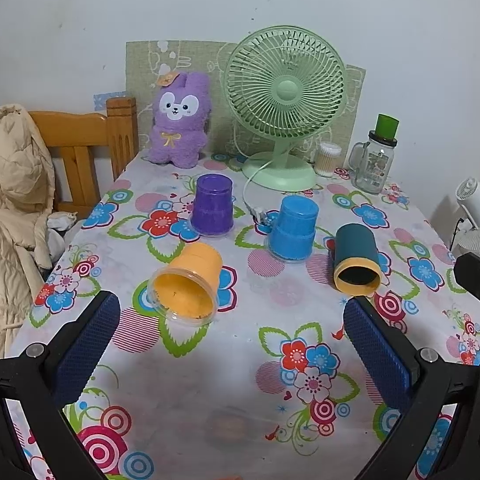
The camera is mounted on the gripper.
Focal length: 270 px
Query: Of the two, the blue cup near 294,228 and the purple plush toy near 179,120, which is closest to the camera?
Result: Looking at the blue cup near 294,228 and the purple plush toy near 179,120, what sits nearer the lens is the blue cup.
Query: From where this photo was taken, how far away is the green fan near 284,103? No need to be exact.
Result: The estimated depth of the green fan near 284,103 from the camera is 42 centimetres.
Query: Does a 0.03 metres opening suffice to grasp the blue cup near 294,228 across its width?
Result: No
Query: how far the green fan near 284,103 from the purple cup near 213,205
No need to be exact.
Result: Going straight from the green fan near 284,103 to the purple cup near 213,205 covers 21 centimetres.
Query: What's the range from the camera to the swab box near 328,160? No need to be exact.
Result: Measured from the camera, the swab box near 328,160 is 61 centimetres away.
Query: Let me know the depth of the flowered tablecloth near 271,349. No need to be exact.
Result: The camera is separated from the flowered tablecloth near 271,349 by 27 centimetres.
